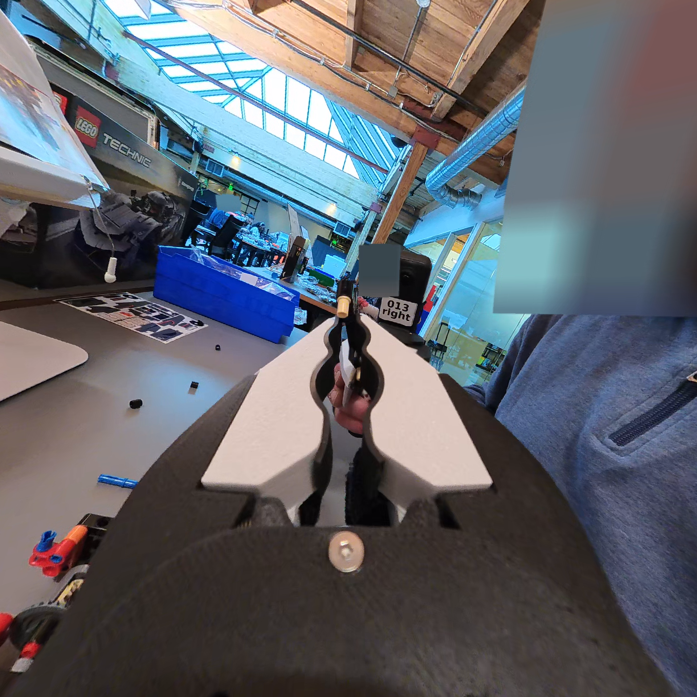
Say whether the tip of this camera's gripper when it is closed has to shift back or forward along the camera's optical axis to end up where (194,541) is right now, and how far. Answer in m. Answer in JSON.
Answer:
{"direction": "back", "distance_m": 0.098}

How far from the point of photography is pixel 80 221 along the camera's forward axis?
0.440 meters

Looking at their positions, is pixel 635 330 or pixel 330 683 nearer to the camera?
pixel 330 683

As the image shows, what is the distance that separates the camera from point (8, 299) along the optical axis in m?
0.365

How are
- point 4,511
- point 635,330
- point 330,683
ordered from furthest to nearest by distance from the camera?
point 635,330 > point 4,511 > point 330,683

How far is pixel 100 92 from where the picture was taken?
67.4 cm

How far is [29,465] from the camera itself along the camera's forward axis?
196mm

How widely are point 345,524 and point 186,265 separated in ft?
1.780

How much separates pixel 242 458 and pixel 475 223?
520.3 centimetres

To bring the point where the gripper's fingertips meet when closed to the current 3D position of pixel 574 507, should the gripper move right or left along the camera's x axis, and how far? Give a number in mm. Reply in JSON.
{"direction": "right", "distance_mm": 169}

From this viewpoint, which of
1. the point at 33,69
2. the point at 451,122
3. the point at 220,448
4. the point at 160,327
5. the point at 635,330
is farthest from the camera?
the point at 451,122

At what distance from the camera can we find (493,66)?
300.9cm

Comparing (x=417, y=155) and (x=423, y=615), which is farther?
(x=417, y=155)

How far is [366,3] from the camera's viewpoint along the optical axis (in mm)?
2968

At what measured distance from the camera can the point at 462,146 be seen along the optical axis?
319.1cm

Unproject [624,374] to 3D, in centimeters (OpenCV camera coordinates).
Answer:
(21.9, 2.1, 23.3)

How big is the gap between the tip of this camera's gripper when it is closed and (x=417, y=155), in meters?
4.633

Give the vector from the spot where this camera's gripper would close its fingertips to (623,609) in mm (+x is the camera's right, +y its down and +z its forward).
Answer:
(165, 172, 24)

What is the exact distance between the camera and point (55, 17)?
4.527 metres

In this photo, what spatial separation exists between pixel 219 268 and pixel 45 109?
0.462 metres

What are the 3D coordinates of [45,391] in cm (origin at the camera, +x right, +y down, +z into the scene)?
(-26.8, 3.8, 25.9)

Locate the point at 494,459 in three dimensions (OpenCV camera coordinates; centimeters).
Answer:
(3.4, 2.6, 6.8)

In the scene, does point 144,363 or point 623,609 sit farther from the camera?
point 144,363

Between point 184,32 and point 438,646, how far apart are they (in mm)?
7331

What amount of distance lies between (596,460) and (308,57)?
15.806 feet

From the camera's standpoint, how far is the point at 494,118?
2539 mm

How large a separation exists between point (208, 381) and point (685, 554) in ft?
1.449
